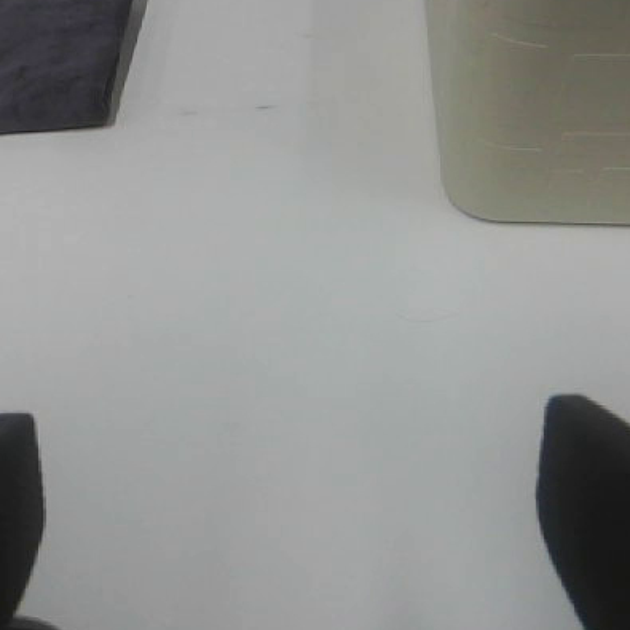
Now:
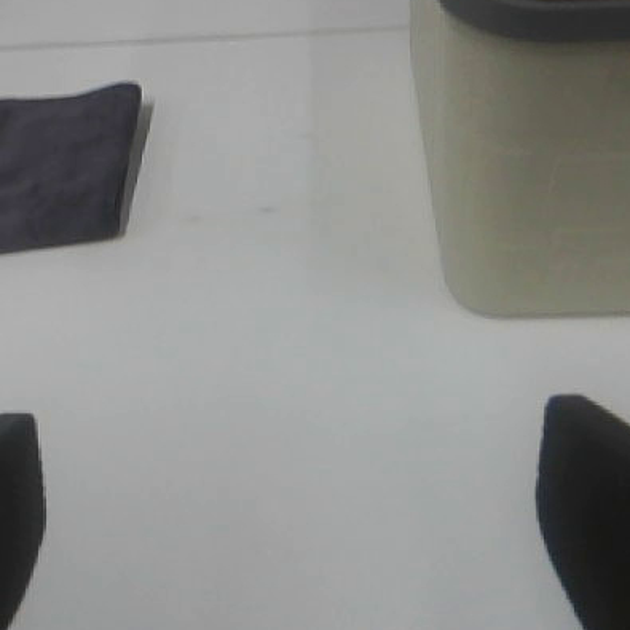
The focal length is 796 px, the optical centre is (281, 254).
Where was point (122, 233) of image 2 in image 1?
[111, 122]
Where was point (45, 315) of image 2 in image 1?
[29, 200]
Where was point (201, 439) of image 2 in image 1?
[186, 330]
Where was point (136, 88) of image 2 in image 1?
out of view
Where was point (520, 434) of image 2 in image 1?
[508, 341]
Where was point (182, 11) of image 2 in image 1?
out of view
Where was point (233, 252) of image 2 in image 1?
[226, 149]
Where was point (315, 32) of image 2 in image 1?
out of view
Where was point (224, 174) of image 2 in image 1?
[219, 70]
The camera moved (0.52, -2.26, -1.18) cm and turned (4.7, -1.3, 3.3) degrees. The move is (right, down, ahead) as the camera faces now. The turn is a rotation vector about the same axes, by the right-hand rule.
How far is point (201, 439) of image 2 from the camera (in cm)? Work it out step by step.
In image 1: (186, 330)
Lens distortion: small
With the camera's turn undone = (186, 330) rotated by (-4.7, 1.3, -3.3) degrees = (210, 401)
Disparity in y = 401 - 439 = -38 px
Pixels from centre = 401 - 254 = 147 px
Depth = (focal length * move down - pixels from centre * move ahead) / disparity = (796 * (-2.26) - 147 * (-1.18)) / (-38) = (-1798.96 - (-173.46)) / (-38) = -1625.5 / (-38) = 42.8 cm
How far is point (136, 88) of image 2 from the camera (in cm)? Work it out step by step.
In image 1: out of view, so can't triangulate
Estimated depth: about 63.6 cm
